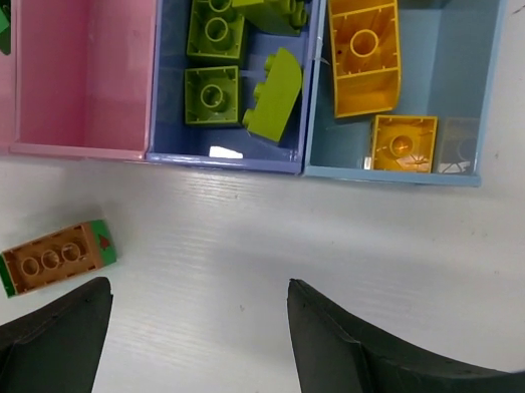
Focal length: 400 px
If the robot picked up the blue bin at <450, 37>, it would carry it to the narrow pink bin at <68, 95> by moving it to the left in the frame.
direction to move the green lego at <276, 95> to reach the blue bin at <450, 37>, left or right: right
